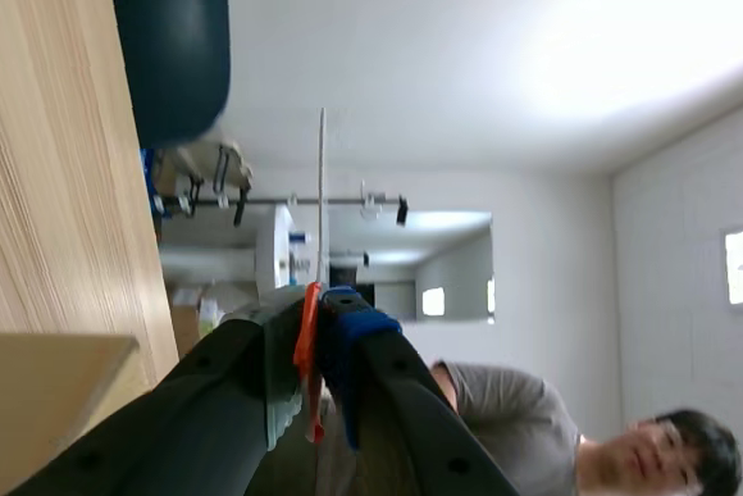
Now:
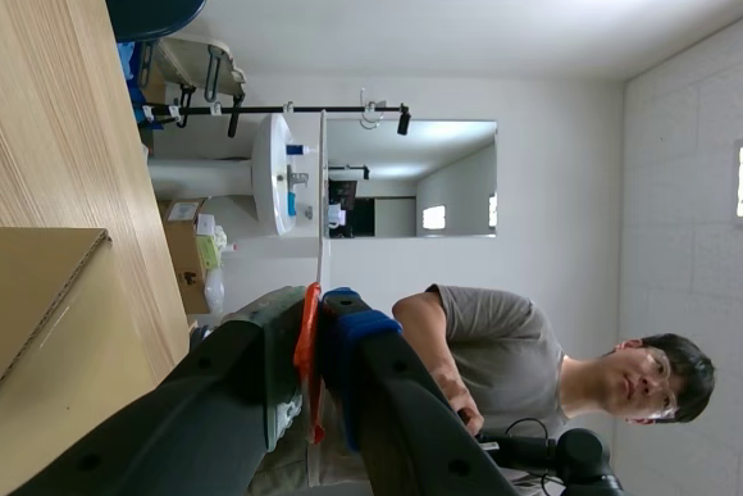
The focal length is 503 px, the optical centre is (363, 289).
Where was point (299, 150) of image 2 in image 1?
[301, 238]
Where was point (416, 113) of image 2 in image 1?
[414, 205]
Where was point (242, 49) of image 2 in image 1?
[251, 147]
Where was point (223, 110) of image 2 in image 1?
[230, 202]
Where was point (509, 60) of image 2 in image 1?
[501, 157]
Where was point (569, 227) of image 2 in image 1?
[567, 313]
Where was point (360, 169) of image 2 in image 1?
[360, 256]
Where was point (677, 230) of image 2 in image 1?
[673, 315]
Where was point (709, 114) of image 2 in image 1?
[693, 206]
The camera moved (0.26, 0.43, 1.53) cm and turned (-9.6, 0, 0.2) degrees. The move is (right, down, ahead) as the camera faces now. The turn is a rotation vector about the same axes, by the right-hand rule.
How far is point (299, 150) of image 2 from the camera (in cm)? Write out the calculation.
Match in image 1: (301, 238)
Lens distortion: small
Without the rotation = (301, 238) rotated by (9.6, 0, -0.2) degrees = (299, 151)
Parallax in y = 151 − 150 = 1 px, too small to triangulate
Depth ≈ 233.6 cm
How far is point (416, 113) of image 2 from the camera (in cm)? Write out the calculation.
Match in image 1: (414, 205)
Lens distortion: small
Without the rotation = (414, 205) rotated by (9.6, 0, -0.2) degrees = (416, 115)
Parallax in y = 115 − 113 = 2 px, too small to triangulate
Depth ≈ 240.0 cm
